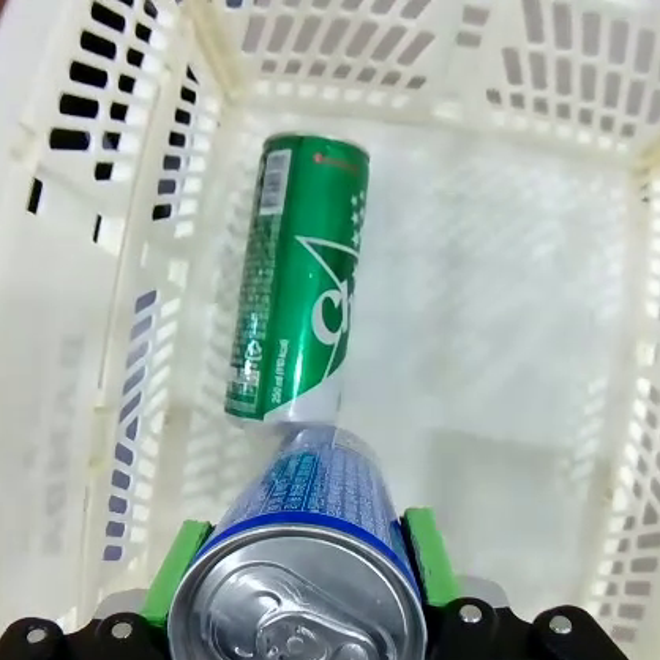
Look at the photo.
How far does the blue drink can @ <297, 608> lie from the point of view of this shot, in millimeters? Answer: 108 millimeters
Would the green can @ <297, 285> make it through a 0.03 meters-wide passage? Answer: no
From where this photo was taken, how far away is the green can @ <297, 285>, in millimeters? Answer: 233 millimeters
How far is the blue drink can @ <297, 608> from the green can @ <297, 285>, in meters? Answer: 0.152 meters
